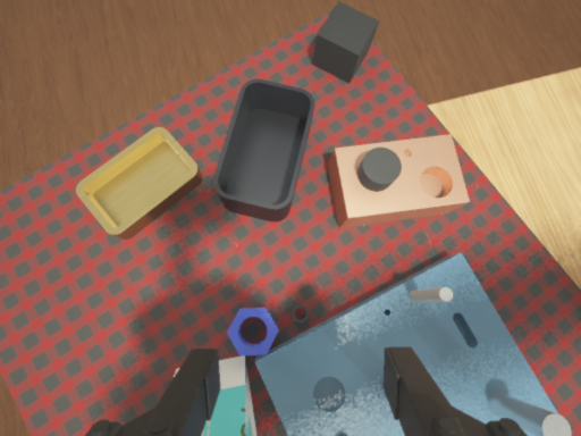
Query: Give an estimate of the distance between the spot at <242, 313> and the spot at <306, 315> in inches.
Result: 1.9
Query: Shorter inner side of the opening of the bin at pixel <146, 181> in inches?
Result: 1.7
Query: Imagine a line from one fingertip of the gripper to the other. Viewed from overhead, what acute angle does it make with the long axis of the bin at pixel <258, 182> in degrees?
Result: 76
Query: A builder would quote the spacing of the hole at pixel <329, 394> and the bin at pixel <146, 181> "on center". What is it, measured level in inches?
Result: 8.3
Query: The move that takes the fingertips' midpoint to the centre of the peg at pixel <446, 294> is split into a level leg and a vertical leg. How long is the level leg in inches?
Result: 3.8
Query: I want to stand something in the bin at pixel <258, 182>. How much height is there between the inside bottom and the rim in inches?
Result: 1.5
